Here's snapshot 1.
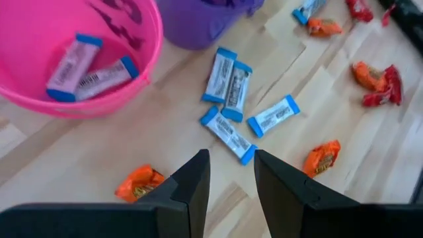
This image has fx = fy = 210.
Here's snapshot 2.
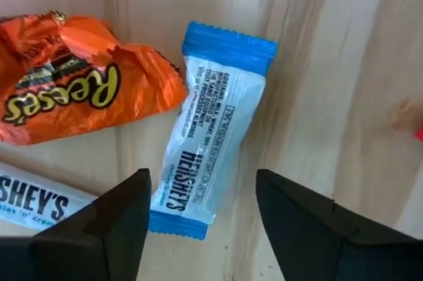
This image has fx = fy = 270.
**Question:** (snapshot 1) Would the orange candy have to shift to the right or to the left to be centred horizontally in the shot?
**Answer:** right

